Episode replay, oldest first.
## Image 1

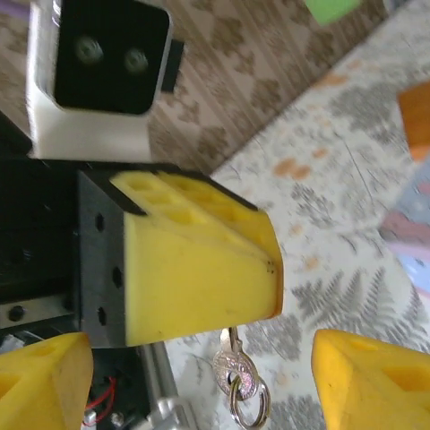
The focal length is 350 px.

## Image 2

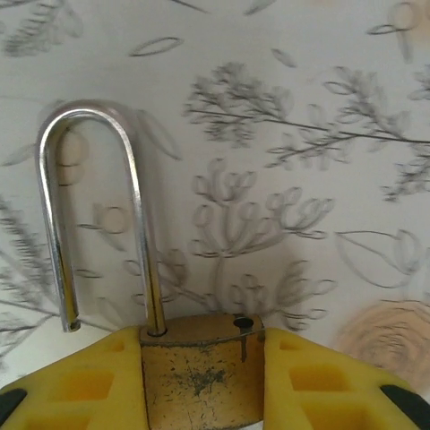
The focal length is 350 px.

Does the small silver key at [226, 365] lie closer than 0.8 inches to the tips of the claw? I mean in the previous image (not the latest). Yes.
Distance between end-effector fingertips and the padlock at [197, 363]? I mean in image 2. 0.6 inches.
